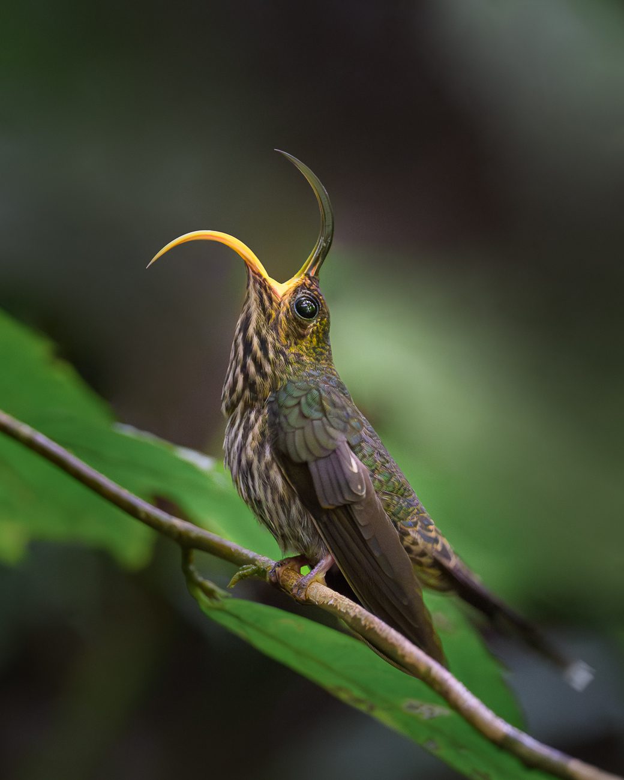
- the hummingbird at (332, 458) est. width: 28 mm
